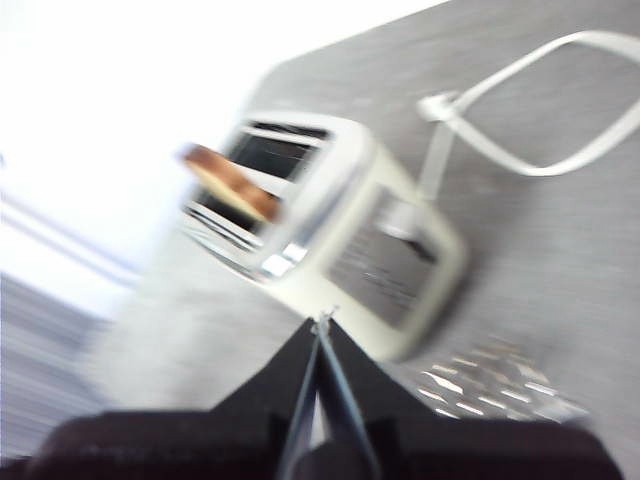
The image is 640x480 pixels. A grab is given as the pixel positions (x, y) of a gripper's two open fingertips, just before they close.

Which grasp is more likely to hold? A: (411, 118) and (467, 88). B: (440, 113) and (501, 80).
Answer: A

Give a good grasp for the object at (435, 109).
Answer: [[420, 123], [457, 103]]

